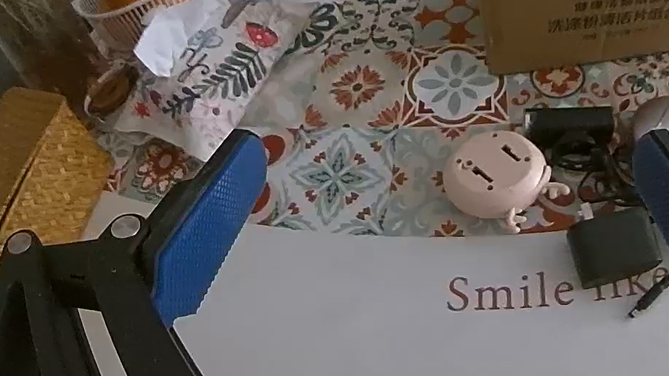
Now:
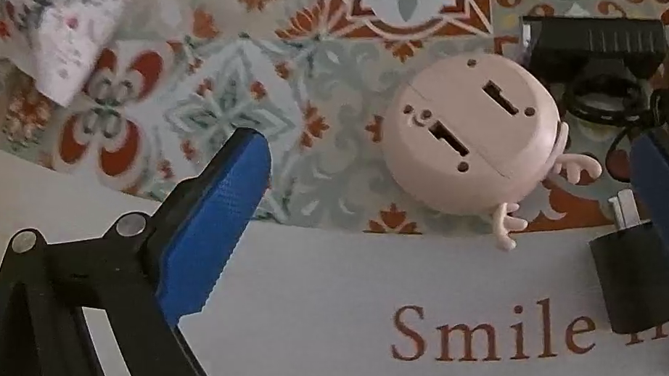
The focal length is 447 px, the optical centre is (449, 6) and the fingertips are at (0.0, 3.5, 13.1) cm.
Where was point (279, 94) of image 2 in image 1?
[373, 160]
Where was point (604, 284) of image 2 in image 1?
[576, 261]
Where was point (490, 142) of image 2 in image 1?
[505, 176]
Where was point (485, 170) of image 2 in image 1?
[502, 190]
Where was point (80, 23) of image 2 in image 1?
[221, 111]
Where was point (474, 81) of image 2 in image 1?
[496, 145]
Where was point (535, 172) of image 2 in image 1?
[530, 191]
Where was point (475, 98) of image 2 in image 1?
[497, 153]
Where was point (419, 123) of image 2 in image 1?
[465, 167]
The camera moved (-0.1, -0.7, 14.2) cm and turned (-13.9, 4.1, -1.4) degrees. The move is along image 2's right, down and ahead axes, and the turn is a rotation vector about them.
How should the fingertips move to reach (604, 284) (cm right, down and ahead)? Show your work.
Match in image 1: (576, 261)
Lens distortion: noticeable, but triangulation still works here
With the camera's turn undone = (576, 261) rotated by (13.9, -4.1, 1.4) degrees = (527, 132)
Disparity in y = 132 - 284 = -152 px
Pixels from centre = 132 - 6 = 126 px
Depth = (focal length · move down - pixels from centre · move ahead) / disparity = (447 · (-0.7) - 126 · 14.2) / (-152) = (-312.9 - 1789.2) / (-152) = -2102.1 / (-152) = 13.8 cm
Right of the camera ≈ 5.9 cm
Down from the camera ≈ 10.5 cm
Offset = (right, down, depth) - fingertips = (5.9, 10.5, 13.8) - (0.0, 3.5, 13.1) = (5.9, 7.0, 0.7) cm
If I closed now, would that point be between the fingertips? no
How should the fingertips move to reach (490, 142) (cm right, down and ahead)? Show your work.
Match in image 1: (505, 176)
Lens distortion: too large to triangulate
Depth ≈ 15.6 cm
Right of the camera ≈ 1.5 cm
Down from the camera ≈ 4.9 cm
Offset = (right, down, depth) - fingertips = (1.5, 4.9, 15.6) - (0.0, 3.5, 13.1) = (1.5, 1.4, 2.5) cm
If I closed now, would that point be between the fingertips? no
